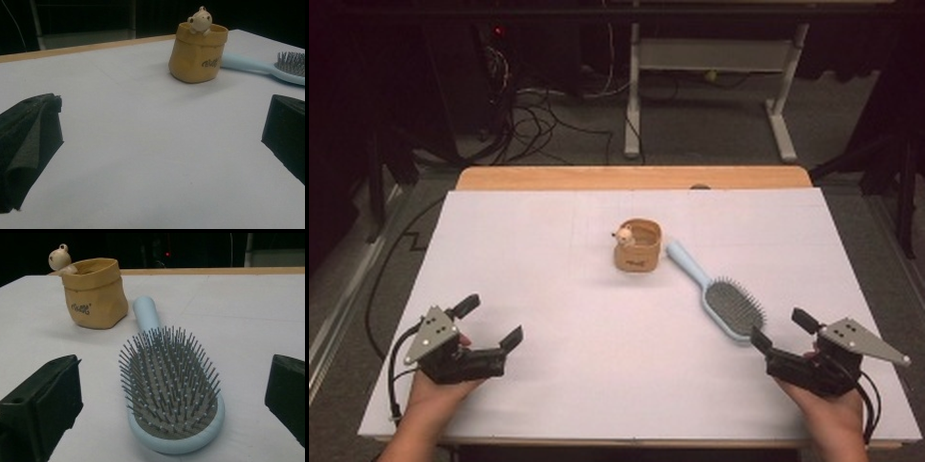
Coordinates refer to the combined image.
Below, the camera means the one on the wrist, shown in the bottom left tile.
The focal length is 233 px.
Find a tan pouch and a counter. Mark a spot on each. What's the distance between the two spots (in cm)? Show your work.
Tan pouch: at (91, 294), depth ≈ 28.4 cm
Counter: at (274, 324), depth ≈ 26.0 cm
Offset across the image ≈ 21.7 cm
Depth offset = 28.4 − 26.0 = 2.4 cm
Total distance = √(offset across the image² + depth offset²) = √(21.7² + 2.4²) = 21.8 cm
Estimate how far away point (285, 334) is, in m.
0.242
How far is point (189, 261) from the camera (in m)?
1.668
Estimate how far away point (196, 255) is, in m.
1.582
